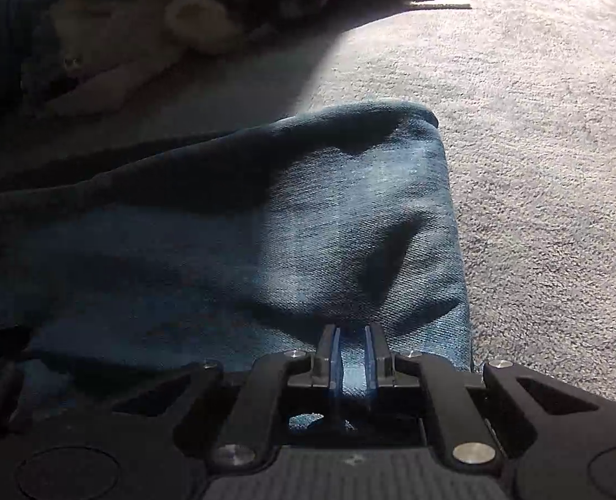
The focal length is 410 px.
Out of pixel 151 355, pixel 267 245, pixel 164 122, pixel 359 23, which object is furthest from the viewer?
pixel 359 23

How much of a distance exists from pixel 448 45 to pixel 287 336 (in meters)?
0.303

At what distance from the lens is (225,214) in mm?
224

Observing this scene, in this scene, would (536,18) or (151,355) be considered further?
(536,18)

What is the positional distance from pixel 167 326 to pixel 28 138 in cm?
40.6

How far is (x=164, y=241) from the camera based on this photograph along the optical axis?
0.219 m

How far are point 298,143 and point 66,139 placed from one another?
0.298 m

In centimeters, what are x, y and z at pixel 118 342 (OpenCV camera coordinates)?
(-9.1, 4.4, 17.8)

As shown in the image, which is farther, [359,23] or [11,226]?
[359,23]

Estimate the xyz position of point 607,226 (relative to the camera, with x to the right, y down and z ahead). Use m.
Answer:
(0.153, -0.011, 0.169)

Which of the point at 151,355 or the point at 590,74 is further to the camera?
the point at 590,74

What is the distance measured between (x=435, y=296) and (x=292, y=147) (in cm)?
12.1

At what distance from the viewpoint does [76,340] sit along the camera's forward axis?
0.183 metres

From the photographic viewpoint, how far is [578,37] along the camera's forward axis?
316 mm

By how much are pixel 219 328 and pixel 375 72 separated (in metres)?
0.241

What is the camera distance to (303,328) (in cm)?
17.1

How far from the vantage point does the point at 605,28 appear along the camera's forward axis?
326mm

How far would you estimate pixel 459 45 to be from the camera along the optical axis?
32.3 cm

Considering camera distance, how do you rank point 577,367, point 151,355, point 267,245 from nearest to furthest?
point 577,367 < point 151,355 < point 267,245

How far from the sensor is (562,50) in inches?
11.77

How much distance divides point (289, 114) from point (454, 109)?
0.389 ft

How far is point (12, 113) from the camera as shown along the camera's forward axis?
505 millimetres

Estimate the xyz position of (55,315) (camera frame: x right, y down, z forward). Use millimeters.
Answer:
(-144, 37, 199)
